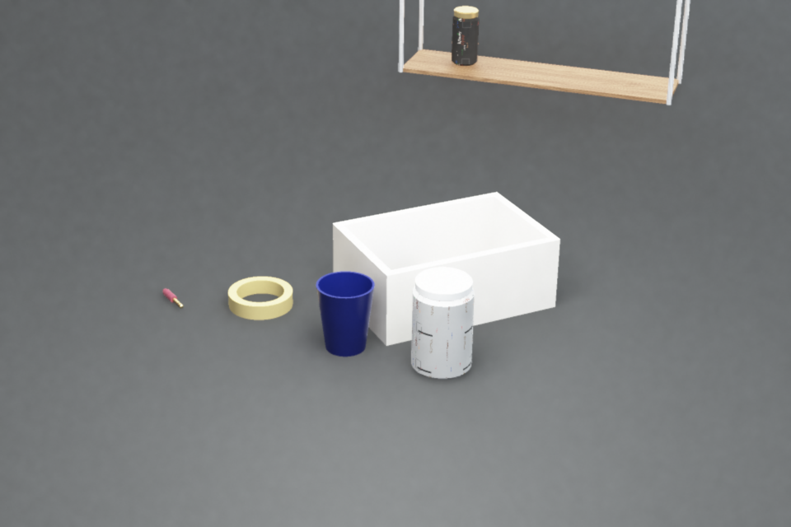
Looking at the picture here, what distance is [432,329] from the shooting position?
200.6 cm

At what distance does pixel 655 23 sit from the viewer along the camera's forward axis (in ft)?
11.94

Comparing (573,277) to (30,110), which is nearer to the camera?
(573,277)

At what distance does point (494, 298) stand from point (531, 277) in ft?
0.23

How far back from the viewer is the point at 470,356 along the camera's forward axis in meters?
2.06

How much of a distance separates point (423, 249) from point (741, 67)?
4.403ft

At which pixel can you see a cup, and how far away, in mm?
[345, 311], 2056 mm

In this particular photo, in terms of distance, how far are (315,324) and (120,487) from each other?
49.2cm

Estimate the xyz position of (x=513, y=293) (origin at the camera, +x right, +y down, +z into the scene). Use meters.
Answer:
(0.185, 0.047, 2.202)

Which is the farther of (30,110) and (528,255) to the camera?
(30,110)

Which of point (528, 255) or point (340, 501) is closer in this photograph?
point (340, 501)

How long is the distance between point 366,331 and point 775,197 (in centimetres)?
96.7

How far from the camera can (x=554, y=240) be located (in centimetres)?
219.5

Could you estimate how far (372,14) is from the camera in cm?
368.0

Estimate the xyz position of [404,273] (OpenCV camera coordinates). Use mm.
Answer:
(14, 15, 2093)

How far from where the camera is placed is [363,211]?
2.57 metres

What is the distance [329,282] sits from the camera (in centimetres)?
211.4

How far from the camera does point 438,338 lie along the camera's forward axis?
79.14 inches
